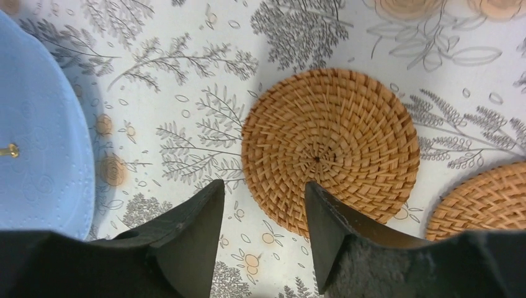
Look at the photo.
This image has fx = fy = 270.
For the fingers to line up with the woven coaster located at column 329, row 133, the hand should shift 4 cm to the right.
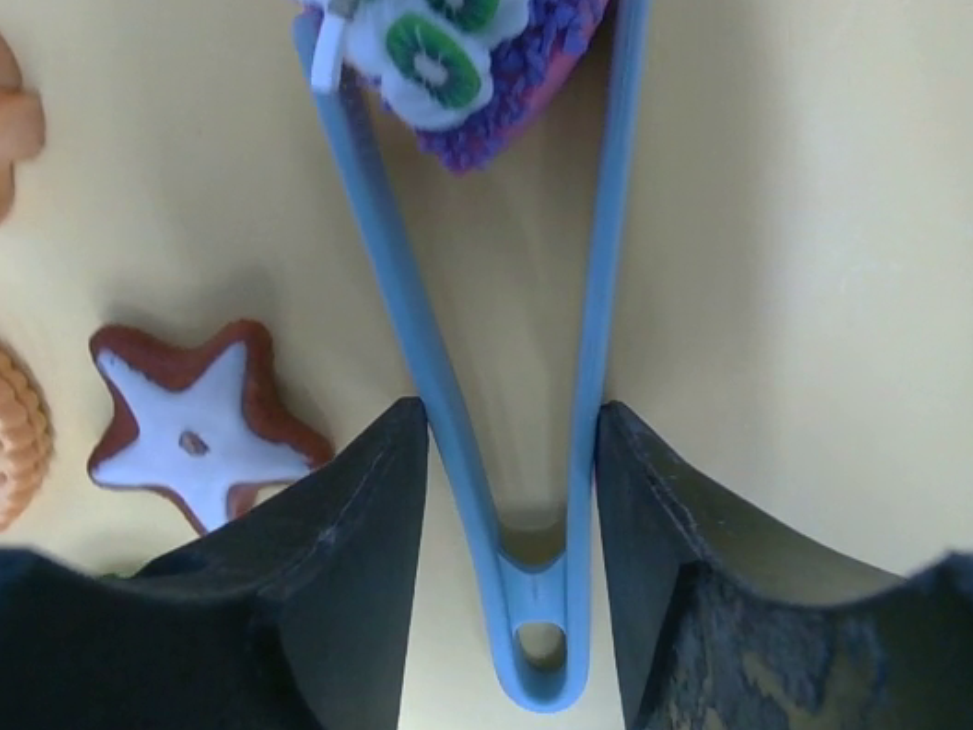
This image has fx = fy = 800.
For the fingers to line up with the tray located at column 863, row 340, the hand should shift 6 cm to the right.
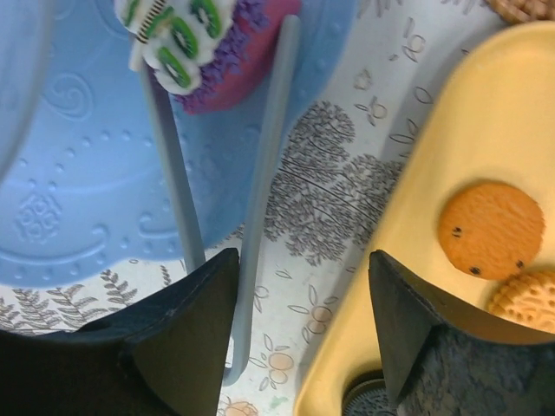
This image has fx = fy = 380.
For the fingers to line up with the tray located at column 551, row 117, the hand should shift 10 cm to the right.
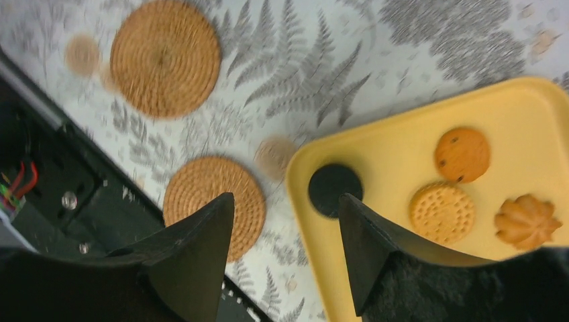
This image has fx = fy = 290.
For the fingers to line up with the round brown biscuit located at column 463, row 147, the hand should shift 14 cm to the right.
